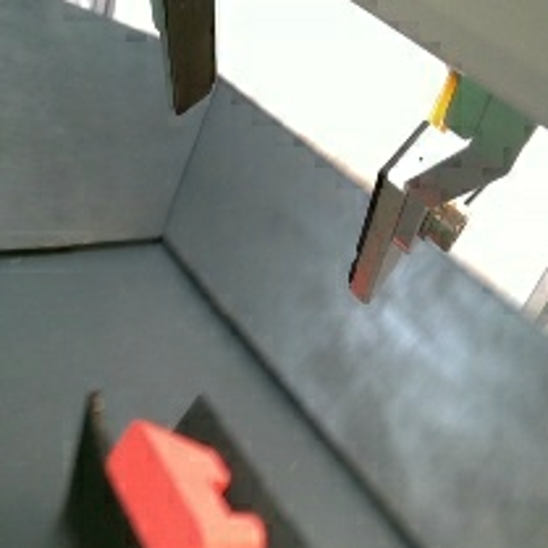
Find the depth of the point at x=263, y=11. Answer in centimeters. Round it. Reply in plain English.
In this image, the depth of the point at x=263, y=11 is roughly 67 cm.
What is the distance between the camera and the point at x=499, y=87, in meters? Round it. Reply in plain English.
From where the picture was taken, the point at x=499, y=87 is about 0.06 m away.
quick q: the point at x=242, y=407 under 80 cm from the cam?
Yes
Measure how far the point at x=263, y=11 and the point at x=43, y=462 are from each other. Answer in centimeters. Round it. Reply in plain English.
distance from the point at x=263, y=11 to the point at x=43, y=462 is roughly 60 cm
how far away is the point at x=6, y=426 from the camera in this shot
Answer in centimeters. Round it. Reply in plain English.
The point at x=6, y=426 is at a depth of 26 cm.
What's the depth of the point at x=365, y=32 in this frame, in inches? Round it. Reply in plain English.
Relative to the camera, the point at x=365, y=32 sits at a depth of 23 in.
